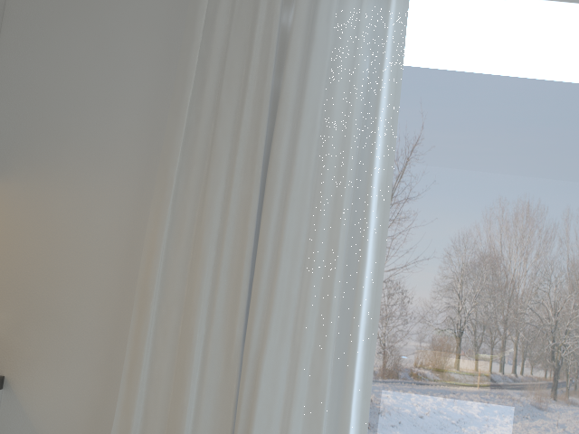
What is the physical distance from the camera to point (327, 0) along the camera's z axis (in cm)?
251

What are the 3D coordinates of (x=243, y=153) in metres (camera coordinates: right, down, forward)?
(-0.14, -0.20, 2.51)

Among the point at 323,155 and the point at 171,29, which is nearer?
the point at 323,155

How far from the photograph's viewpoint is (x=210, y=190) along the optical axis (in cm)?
249

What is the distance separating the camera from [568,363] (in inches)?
98.0

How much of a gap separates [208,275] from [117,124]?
595mm

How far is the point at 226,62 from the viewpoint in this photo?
100 inches

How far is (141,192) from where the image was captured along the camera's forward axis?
2604 millimetres

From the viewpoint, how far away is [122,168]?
2.62m

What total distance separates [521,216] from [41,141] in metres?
1.58

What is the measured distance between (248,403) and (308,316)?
0.31 meters

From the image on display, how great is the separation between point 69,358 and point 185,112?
0.86 meters

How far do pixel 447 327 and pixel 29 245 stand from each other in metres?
1.37

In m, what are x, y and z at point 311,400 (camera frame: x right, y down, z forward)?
(0.07, 0.54, 2.38)

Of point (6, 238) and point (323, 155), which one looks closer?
point (323, 155)

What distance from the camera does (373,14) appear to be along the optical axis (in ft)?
8.31

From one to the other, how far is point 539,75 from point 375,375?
111cm

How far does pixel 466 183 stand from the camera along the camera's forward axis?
2.58 metres

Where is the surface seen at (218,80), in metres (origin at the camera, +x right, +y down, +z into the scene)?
(-0.22, -0.43, 2.56)

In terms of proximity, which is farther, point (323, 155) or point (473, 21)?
point (473, 21)

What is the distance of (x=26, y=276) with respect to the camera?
2623 millimetres
